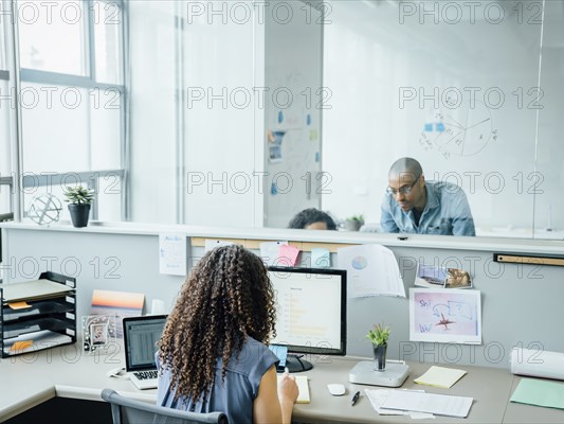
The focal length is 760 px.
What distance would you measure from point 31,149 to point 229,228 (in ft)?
5.95

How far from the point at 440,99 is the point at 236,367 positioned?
3001 mm

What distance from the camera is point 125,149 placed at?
490 centimetres

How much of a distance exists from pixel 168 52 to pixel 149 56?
14cm

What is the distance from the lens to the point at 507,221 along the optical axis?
4.22 metres

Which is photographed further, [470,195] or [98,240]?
[470,195]

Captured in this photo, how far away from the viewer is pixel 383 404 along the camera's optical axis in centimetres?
207

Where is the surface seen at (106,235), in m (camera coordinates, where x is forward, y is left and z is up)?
(2.82, 0.65, -0.09)

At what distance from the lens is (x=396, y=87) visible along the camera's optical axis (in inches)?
178

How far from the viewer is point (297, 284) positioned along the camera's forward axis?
2431 mm

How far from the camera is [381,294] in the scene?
2.49 metres

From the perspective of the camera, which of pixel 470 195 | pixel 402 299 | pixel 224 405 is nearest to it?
pixel 224 405

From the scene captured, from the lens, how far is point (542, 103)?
163 inches

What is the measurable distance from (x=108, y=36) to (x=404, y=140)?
1946mm

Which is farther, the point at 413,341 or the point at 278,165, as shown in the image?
the point at 278,165

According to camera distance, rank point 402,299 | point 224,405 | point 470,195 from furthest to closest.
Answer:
1. point 470,195
2. point 402,299
3. point 224,405

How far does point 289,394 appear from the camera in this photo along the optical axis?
2.03m

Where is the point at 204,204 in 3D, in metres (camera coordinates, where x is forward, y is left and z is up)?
(4.74, 0.48, 0.05)

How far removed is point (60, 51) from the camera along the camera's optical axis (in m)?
4.25

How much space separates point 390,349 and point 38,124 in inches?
98.2

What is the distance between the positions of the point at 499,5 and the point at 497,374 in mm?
2630

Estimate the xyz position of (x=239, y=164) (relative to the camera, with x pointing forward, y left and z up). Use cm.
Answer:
(459, 26, 28)

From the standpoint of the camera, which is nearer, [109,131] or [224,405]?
[224,405]
